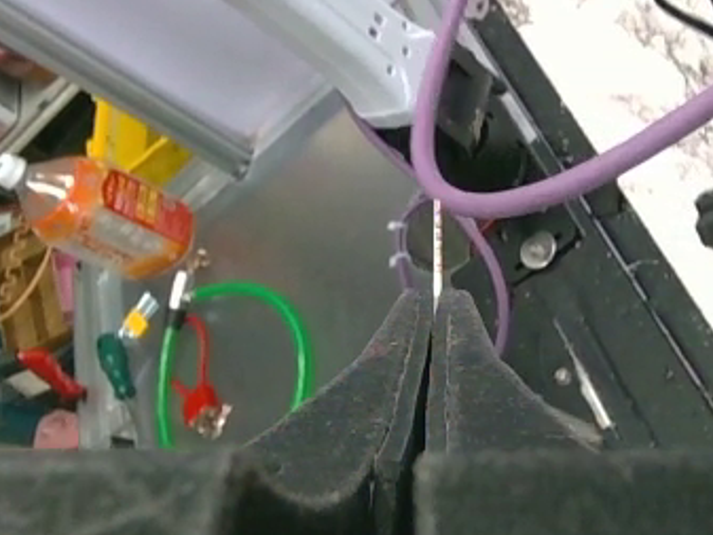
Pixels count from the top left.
Find the depth of pixel (299, 459). [cm] No need to be exact. Leave out the unit.
8
How far does pixel (208, 322) lie from the point of view of this shot? [cm] No need to be exact. Leave out the unit.
87
Please tell me the depth of pixel (123, 233) as seen from the camera. [cm] No need to be exact. Leave out the unit.
88
Compare the depth of pixel (108, 322) and pixel (189, 390). Which is farther?
pixel (108, 322)
Where along the depth axis is pixel (299, 301), counting from the camera? [cm] No need to be exact. Leave out the unit.
79
Taking 50 cm as the threshold, is pixel (364, 237) beyond it from the camera? Write 1 for yes and 0 for no.
1
